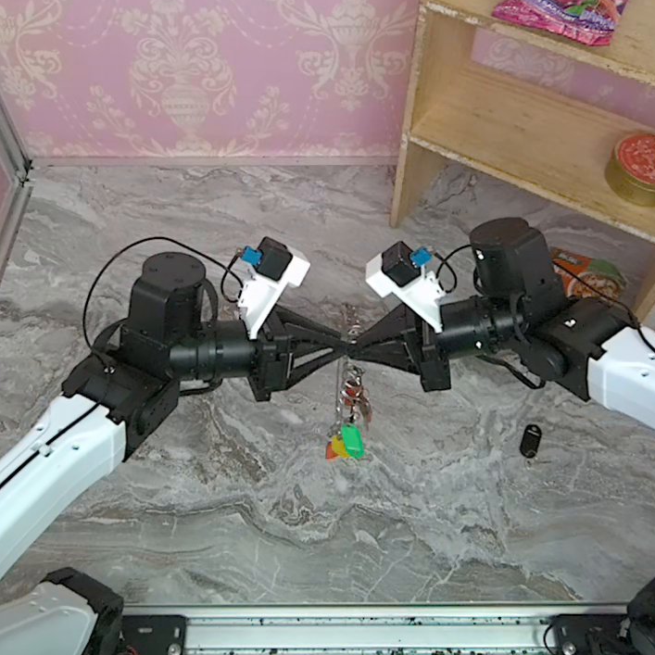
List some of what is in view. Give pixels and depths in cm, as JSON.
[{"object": "red round tin", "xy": [643, 170], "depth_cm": 87.6}, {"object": "green orange food packet", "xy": [590, 276], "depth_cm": 105.4}]
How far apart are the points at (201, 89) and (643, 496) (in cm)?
87.4
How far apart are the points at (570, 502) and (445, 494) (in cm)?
15.5
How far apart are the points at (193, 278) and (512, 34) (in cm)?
45.5
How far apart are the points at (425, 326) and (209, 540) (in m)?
0.395
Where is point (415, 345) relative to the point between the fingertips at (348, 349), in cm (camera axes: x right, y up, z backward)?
6.5, 1.3, 4.4
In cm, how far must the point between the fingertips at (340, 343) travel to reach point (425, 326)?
9.9
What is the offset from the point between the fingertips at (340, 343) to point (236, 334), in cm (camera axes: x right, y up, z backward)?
-10.3, 1.8, 6.0
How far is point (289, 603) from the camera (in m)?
0.784
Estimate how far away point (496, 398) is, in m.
0.945
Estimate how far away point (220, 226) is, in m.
1.144
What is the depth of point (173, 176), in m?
1.222
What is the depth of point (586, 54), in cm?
74.8
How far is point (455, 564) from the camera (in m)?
0.807
